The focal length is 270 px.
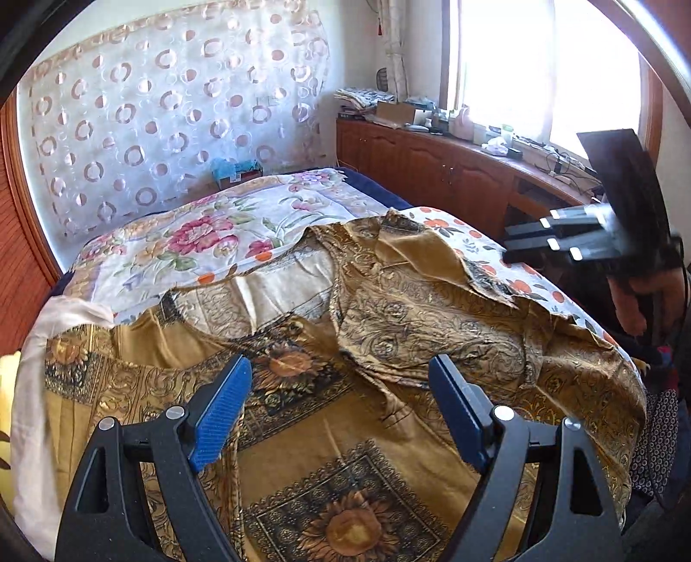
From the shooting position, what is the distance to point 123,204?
4.401ft

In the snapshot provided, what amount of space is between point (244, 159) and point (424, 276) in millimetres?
1857

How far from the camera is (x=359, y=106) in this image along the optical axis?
155.9cm

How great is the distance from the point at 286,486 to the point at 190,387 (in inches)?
4.00

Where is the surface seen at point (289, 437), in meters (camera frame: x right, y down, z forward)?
(-0.033, 0.097, 0.155)

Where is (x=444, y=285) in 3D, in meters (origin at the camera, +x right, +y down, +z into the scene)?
(0.110, -0.005, 0.267)

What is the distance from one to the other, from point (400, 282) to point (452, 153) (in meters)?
1.301

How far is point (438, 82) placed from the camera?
4.503 ft

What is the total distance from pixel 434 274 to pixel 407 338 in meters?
0.100

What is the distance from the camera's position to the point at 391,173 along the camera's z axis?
5.364ft

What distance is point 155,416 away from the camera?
14.5 cm

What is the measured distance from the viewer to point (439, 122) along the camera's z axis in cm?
143.4

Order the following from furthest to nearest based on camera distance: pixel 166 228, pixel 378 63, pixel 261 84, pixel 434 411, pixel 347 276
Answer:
pixel 378 63 → pixel 261 84 → pixel 166 228 → pixel 347 276 → pixel 434 411

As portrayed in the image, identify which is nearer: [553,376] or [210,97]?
[553,376]

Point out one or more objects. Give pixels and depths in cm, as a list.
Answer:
- floral bedspread [207, 233]: 86.6 cm
- gold patterned garment [388, 328]: 22.1 cm

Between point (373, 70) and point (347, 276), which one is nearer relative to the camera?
point (347, 276)

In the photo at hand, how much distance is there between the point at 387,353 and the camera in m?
0.202

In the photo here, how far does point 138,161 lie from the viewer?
125.2 centimetres
